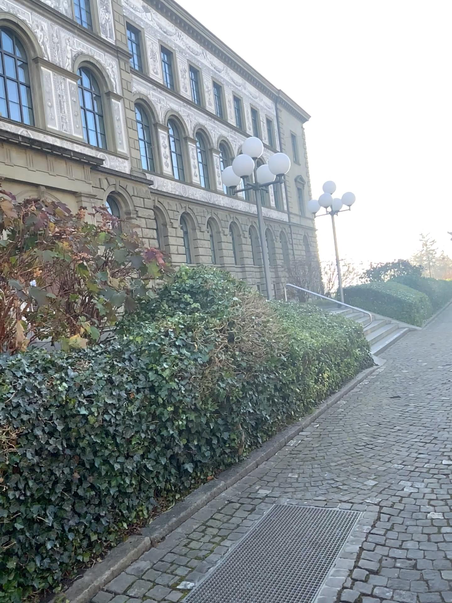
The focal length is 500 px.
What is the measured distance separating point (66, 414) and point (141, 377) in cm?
80

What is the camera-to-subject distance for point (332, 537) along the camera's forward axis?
3.09 m

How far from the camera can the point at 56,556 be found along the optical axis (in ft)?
9.12

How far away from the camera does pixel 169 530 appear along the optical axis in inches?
132

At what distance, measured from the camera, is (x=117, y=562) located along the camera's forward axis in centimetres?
298

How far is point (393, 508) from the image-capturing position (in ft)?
11.2

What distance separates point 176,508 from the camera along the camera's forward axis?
3641mm

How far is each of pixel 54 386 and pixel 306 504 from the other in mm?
1977

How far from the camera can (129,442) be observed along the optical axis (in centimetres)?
342

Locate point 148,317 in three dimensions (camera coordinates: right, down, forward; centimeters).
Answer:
(-70, 21, 458)

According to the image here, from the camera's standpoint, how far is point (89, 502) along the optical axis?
121 inches

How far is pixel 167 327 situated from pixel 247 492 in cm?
147

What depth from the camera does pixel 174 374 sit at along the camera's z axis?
13.6 ft

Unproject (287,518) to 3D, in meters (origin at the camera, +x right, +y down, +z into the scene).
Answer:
(0.43, 1.53, 3.42)

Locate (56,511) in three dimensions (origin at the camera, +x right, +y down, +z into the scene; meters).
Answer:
(-0.96, 1.23, 2.84)

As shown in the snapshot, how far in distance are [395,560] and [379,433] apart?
2235mm
